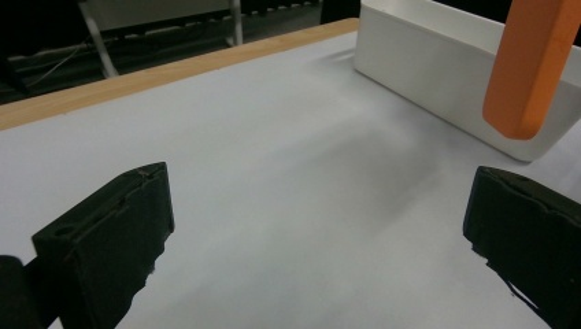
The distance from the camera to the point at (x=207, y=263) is 8.8 in.
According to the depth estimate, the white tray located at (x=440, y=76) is 13.4 in from the camera.
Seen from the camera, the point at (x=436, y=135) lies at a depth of 13.6 in.
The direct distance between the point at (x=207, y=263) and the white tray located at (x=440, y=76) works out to 12.5 in.
